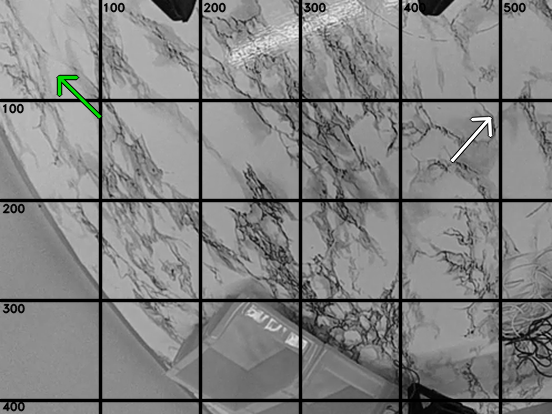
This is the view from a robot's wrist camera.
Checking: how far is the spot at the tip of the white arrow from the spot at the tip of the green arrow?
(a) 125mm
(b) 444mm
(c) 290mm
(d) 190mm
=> (b) 444mm
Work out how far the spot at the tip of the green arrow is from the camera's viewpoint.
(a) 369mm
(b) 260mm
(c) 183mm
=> (a) 369mm
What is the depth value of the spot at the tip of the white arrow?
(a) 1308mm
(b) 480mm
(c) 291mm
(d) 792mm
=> (c) 291mm
